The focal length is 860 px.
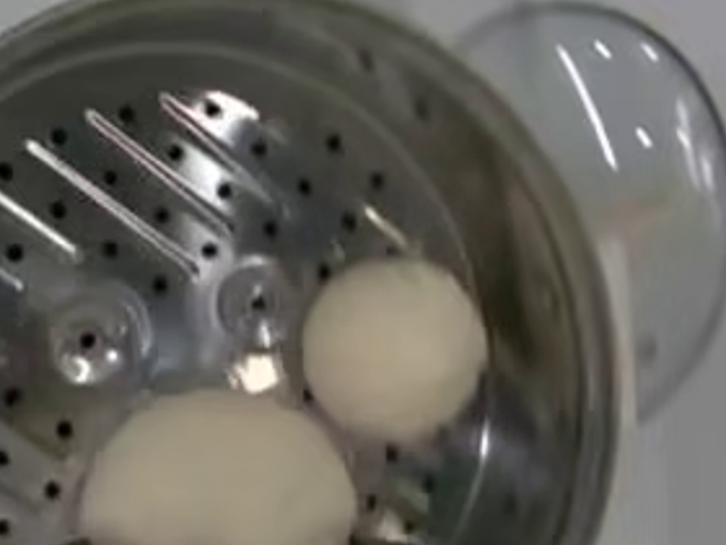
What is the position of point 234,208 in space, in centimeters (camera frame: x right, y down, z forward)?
(-5.3, -2.6, 35.0)

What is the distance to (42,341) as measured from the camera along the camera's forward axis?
31.2cm

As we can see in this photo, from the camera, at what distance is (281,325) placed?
0.357 meters

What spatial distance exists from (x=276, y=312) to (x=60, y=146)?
10.9cm

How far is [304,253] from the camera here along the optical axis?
0.365 meters

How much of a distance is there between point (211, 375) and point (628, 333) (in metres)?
0.166

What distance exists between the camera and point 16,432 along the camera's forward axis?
1.012ft

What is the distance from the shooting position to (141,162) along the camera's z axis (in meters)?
0.331

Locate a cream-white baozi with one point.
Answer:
(213,502)

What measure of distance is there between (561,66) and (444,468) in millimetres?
318

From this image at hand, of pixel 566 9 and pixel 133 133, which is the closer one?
pixel 133 133

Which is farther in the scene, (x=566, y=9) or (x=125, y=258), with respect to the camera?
(x=566, y=9)

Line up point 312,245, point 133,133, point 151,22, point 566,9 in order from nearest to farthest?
point 151,22, point 133,133, point 312,245, point 566,9

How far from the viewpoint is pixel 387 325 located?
0.339 m

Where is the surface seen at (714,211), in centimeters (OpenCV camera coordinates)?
(24.0, -4.0, 66.8)

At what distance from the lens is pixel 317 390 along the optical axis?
0.352 meters

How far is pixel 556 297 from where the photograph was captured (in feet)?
1.158

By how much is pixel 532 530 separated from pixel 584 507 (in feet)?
0.089
